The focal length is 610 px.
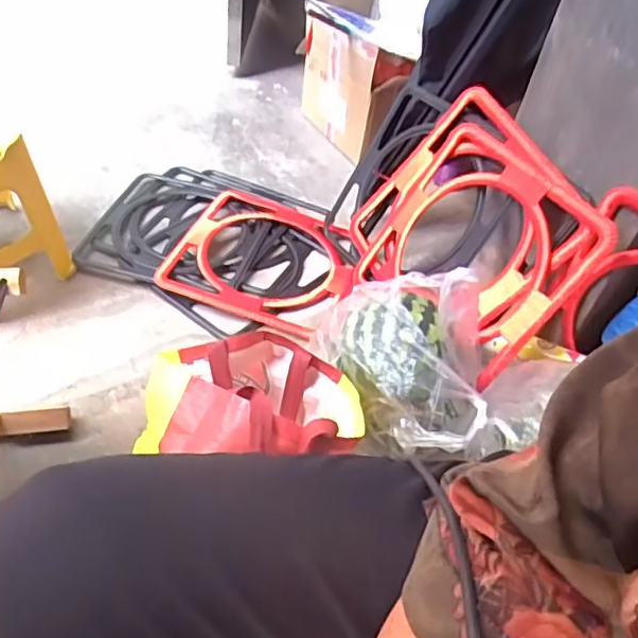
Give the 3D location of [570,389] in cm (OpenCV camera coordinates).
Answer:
(11.2, 3.2, 28.7)

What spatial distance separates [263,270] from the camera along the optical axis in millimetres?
1132

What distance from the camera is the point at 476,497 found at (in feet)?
0.893

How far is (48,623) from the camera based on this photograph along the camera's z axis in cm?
27.8

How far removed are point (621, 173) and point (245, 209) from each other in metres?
0.683

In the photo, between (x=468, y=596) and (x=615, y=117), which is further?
(x=615, y=117)

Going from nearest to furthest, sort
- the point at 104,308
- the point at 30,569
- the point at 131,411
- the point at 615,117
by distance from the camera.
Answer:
1. the point at 30,569
2. the point at 615,117
3. the point at 131,411
4. the point at 104,308

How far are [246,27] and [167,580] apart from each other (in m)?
2.015

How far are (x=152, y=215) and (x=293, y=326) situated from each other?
442 mm

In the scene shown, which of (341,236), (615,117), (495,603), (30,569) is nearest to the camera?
(495,603)

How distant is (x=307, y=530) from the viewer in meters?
0.300

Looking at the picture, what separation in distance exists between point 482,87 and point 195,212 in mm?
600

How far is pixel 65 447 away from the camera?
84.6 centimetres

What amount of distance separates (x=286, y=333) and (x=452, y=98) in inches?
18.86

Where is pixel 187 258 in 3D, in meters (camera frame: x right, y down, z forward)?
(-0.254, -0.116, 1.152)

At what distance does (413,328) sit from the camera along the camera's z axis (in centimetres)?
83.2

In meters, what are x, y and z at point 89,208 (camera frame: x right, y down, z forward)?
(-0.485, -0.233, 1.253)

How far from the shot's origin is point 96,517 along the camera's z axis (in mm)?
286

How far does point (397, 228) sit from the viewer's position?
1065 millimetres

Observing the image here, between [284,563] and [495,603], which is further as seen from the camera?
[284,563]

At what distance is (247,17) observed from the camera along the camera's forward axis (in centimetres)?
193.4

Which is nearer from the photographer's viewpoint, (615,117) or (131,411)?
(615,117)

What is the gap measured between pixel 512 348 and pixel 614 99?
346 millimetres
